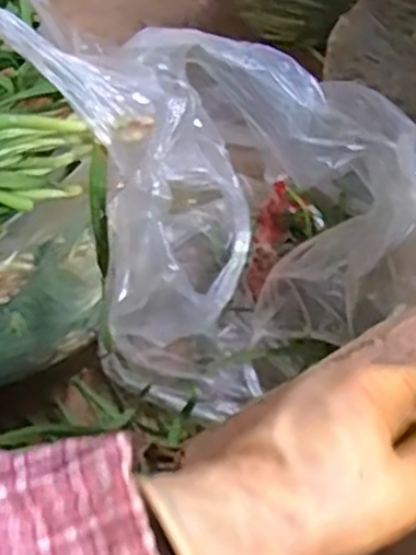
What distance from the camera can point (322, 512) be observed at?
1.109ft

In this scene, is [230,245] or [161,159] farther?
[230,245]

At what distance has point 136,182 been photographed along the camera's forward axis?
30.03 inches

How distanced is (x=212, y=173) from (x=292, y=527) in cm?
49.5

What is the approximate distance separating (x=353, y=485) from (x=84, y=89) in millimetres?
265

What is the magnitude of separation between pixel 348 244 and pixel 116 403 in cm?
30.2

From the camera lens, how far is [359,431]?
1.154 ft

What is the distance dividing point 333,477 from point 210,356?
535 millimetres

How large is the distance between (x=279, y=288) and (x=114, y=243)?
18.2 cm

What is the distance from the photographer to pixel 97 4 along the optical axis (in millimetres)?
1169

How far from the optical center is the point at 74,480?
1.027 ft

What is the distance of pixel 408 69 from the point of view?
0.74 metres

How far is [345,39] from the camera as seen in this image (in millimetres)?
812

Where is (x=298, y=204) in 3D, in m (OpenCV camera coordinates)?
(0.107, -0.090, 0.907)

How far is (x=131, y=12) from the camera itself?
1.17 meters

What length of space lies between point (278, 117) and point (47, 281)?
31.0 centimetres

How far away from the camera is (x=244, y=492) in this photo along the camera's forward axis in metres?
0.33

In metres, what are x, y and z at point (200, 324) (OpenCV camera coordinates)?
(-0.009, 0.047, 0.826)

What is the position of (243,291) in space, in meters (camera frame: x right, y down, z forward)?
(0.040, 0.013, 0.892)
